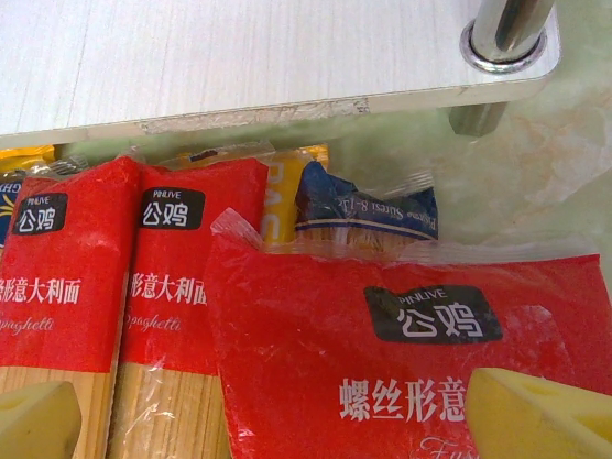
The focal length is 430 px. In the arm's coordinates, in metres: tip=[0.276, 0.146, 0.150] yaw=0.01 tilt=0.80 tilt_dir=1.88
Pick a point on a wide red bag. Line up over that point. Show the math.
Wide red bag: at (402, 382)
Going straight down, the gripper lands at: (319, 384)
Error right in the picture ≈ 0.026 m
Error up in the picture ≈ 0.001 m
Picture right, in the arm's axes = (cos(yaw), sin(yaw)) = (cos(0.01), sin(0.01)) = (1.000, 0.010)
Picture up, in the arm's axes = (-sin(yaw), cos(yaw)) = (-0.010, 1.000)
Move = error right * picture right + error up * picture up = 0.026 * (1.000, 0.010) + 0.001 * (-0.010, 1.000) = (0.026, 0.001) m
Goal = tip + move = (0.276, 0.146) + (0.026, 0.001) = (0.302, 0.147) m
Length of the move = sqrt(0.026^2 + 0.001^2) = 0.026 m
Lined up before moving (within 0.02 m)? 0.026 >= 0.02, so no
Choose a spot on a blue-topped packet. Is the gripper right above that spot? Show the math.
Blue-topped packet: at (363, 206)
Going straight down, the gripper lands at: (319, 384)
Error right in the picture ≈ 0.017 m
Error up in the picture ≈ 0.077 m
Picture right, in the arm's axes = (cos(yaw), sin(yaw)) = (cos(0.01), sin(0.01)) = (1.000, 0.010)
Picture up, in the arm's axes = (-sin(yaw), cos(yaw)) = (-0.010, 1.000)
Move = error right * picture right + error up * picture up = 0.017 * (1.000, 0.010) + 0.077 * (-0.010, 1.000) = (0.016, 0.077) m
Goal = tip + move = (0.276, 0.146) + (0.016, 0.077) = (0.292, 0.223) m
Length of the move = sqrt(0.016^2 + 0.077^2) = 0.079 m
Lined up (within 0.02 m)? 0.079 >= 0.02, so no
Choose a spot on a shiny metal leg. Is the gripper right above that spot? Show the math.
Shiny metal leg: at (514, 7)
Going straight down, the gripper lands at: (319, 384)
Error right in the picture ≈ 0.079 m
Error up in the picture ≈ 0.124 m
Picture right, in the arm's axes = (cos(yaw), sin(yaw)) = (cos(0.01), sin(0.01)) = (1.000, 0.010)
Picture up, in the arm's axes = (-sin(yaw), cos(yaw)) = (-0.010, 1.000)
Move = error right * picture right + error up * picture up = 0.079 * (1.000, 0.010) + 0.124 * (-0.010, 1.000) = (0.078, 0.125) m
Goal = tip + move = (0.276, 0.146) + (0.078, 0.125) = (0.354, 0.271) m
Length of the move = sqrt(0.078^2 + 0.125^2) = 0.147 m
Lined up (within 0.02 m)? 0.147 >= 0.02, so no
